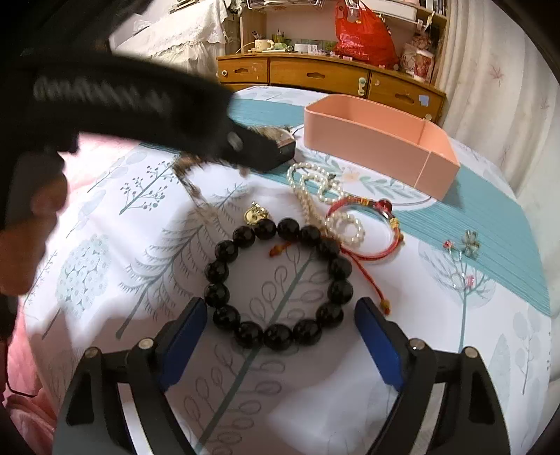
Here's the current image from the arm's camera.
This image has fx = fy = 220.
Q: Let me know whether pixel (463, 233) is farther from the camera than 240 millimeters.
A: No
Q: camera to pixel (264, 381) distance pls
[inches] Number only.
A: 3.7
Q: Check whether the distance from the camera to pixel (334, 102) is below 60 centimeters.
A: Yes
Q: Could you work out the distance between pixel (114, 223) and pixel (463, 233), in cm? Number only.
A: 34.7
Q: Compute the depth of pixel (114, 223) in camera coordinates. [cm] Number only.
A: 16.5
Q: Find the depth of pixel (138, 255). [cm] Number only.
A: 14.3
